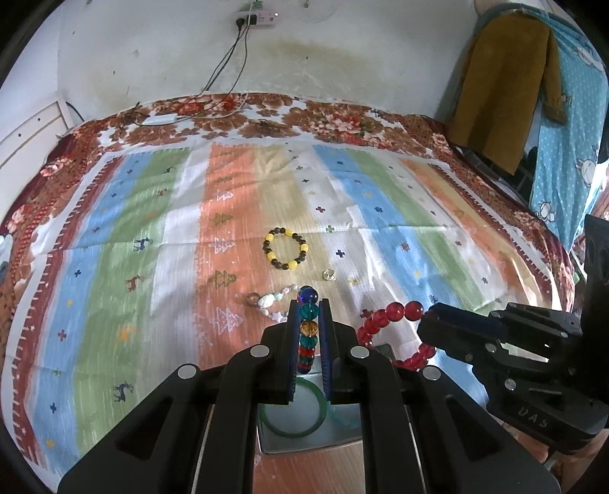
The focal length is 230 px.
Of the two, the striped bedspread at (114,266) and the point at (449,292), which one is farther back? point at (449,292)
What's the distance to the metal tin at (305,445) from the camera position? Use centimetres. 18.3
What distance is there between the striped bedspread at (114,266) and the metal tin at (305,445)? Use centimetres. 36.9
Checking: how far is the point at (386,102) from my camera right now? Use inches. 39.5
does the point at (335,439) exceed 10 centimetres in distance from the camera yes
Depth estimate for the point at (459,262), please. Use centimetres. 44.4
